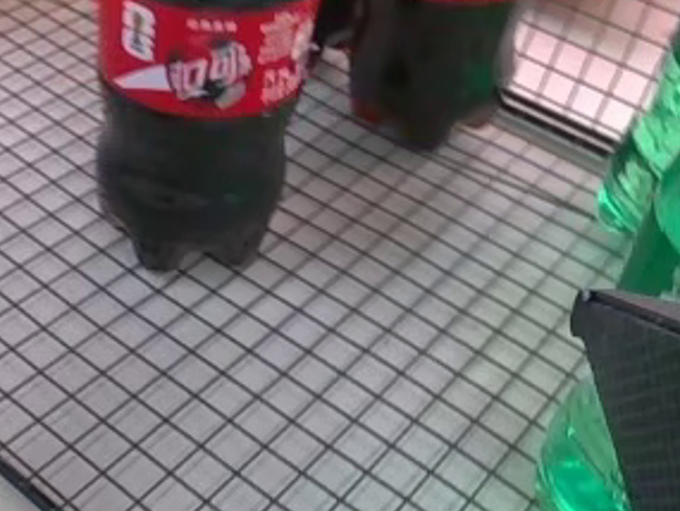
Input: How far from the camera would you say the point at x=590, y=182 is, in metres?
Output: 0.39 metres.
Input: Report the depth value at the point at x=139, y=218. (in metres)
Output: 0.29 metres.
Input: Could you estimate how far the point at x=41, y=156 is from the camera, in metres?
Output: 0.34 metres.
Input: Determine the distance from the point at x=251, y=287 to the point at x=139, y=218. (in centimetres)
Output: 4 centimetres.
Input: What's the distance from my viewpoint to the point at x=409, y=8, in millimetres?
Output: 334 millimetres.
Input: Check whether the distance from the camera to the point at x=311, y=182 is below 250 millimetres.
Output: No.
